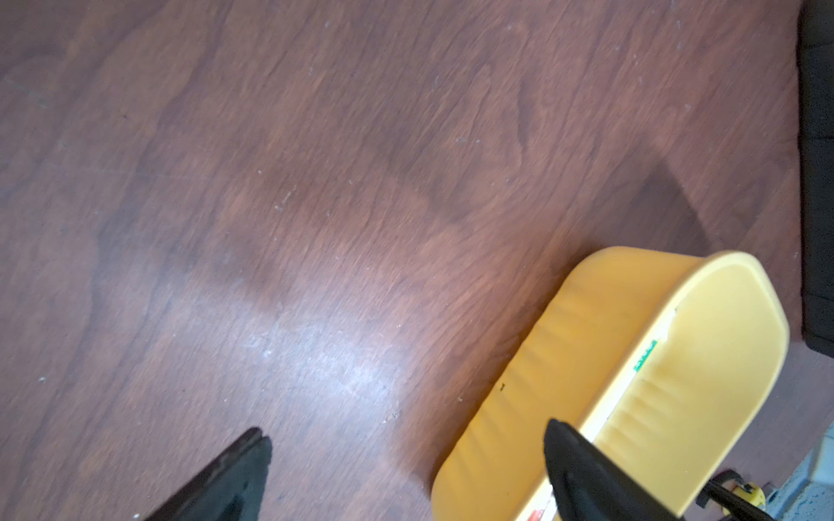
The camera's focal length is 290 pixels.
The box at (564, 360) sideways from the fingers: how far? Answer in a sentence. Answer: My estimate is 8.7 centimeters to the right.
Determine if the end effector, advanced 3.1 centimeters along its pointing direction, would still be short of the box at (564, 360). Answer: yes
